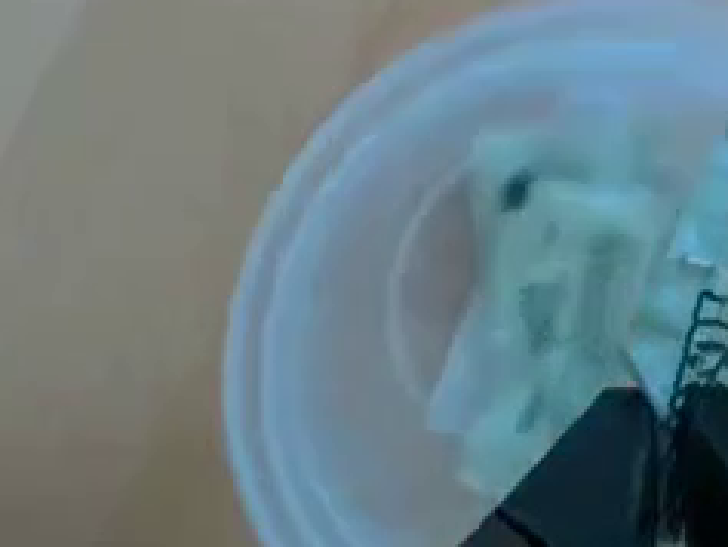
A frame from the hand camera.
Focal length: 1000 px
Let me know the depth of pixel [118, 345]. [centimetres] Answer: 17.8
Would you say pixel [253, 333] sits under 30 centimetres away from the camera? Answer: Yep.
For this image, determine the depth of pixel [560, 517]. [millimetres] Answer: 72
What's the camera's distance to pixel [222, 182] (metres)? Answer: 0.173
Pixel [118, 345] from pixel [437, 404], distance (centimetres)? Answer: 5.5
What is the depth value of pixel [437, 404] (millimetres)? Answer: 177
